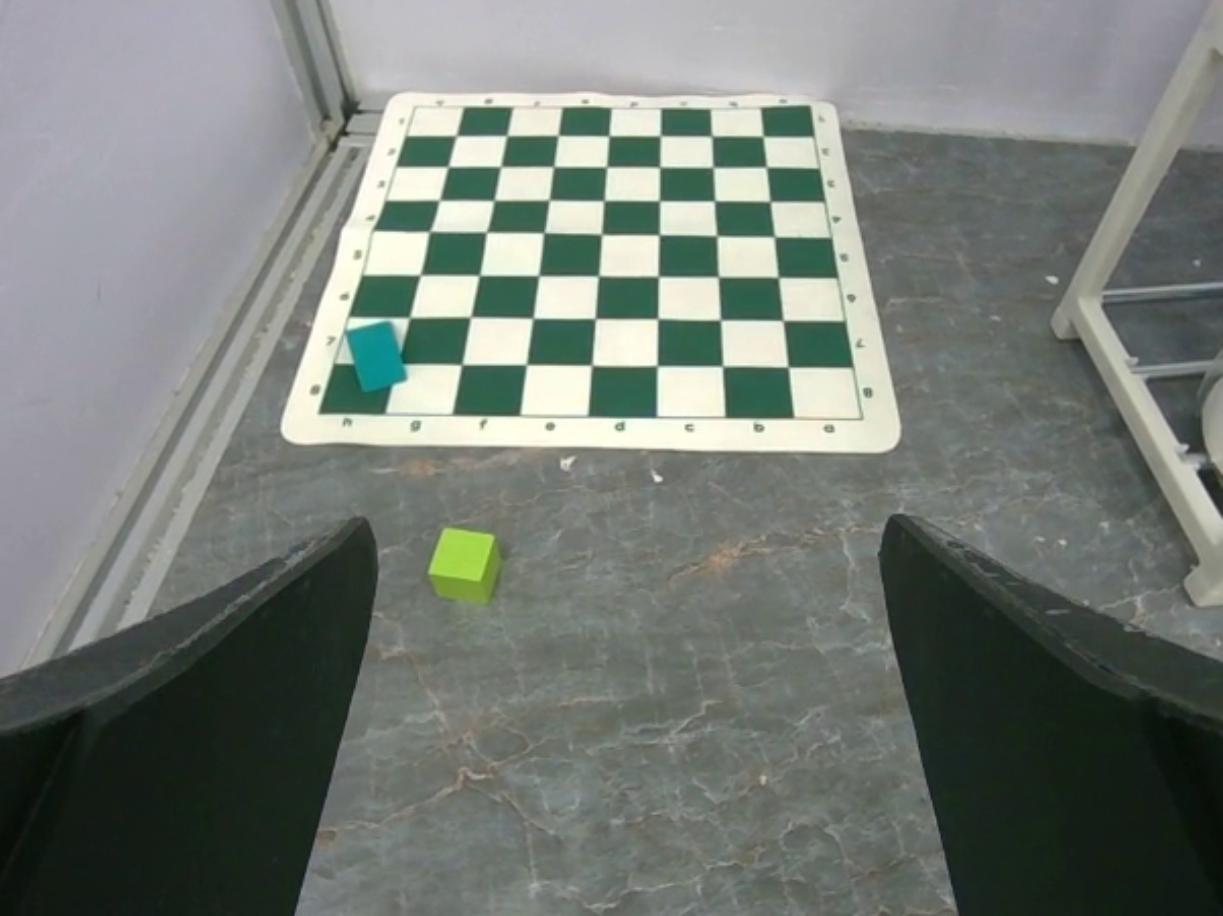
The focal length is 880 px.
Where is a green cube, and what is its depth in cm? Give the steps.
Location: (466, 551)
Opposite edges: (459, 600), (470, 532)
Size in pixels = sqrt((470 - 459)^2 + (600 - 532)^2) = 69 px
True size ≈ 3.2 cm
Distance from the camera = focal length * true size / size in pixels = 880 * 3.2 / 69 = 40.8 cm
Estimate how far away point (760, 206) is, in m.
0.586
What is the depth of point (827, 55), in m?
0.638
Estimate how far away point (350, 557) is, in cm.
13.3
